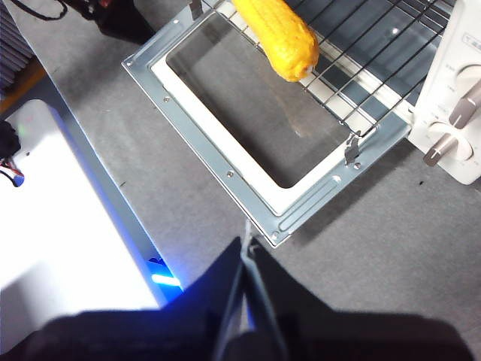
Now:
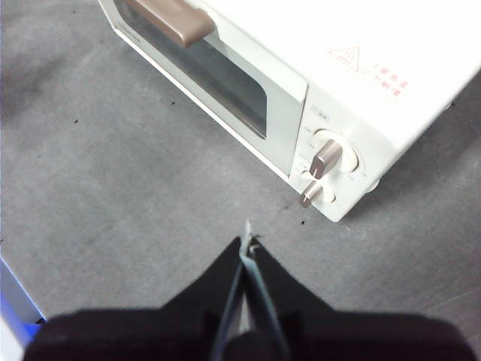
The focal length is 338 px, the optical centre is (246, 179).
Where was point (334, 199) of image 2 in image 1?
[470, 156]
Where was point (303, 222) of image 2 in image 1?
[421, 183]
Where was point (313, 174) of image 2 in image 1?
[453, 122]
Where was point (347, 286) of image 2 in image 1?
[471, 257]
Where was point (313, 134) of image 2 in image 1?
[457, 73]
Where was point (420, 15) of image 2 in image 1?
out of view
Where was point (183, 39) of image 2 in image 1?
out of view
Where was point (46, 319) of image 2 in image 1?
[161, 254]
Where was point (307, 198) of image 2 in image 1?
[436, 153]
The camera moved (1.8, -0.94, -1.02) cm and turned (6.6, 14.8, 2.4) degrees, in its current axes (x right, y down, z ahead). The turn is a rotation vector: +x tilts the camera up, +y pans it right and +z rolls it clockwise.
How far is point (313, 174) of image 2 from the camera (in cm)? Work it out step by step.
In image 1: (453, 122)
Lens distortion: small
With the camera's turn undone = (453, 122) rotated by (-6.6, -14.8, -2.4) degrees = (344, 160)
Disparity in x = 344 - 313 = 31 px
Pixels from centre = 344 - 246 = 98 px
Depth = (focal length × move right - pixels from centre × move ahead) / disparity = (338 × 1.8 - 98 × (-1.02)) / 31 = (608.4 - (-99.96)) / 31 = 708.36 / 31 = 22.9 cm
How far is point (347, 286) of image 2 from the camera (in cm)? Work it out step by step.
In image 1: (471, 257)
Lens distortion: small
With the camera's turn undone = (471, 257) rotated by (-6.6, -14.8, -2.4) degrees = (369, 280)
Disparity in x = 369 - 347 = 22 px
Pixels from centre = 369 - 246 = 123 px
Depth = (focal length × move right - pixels from centre × move ahead) / disparity = (338 × 1.8 - 123 × (-1.02)) / 22 = (608.4 - (-125.46)) / 22 = 733.86 / 22 = 33.4 cm
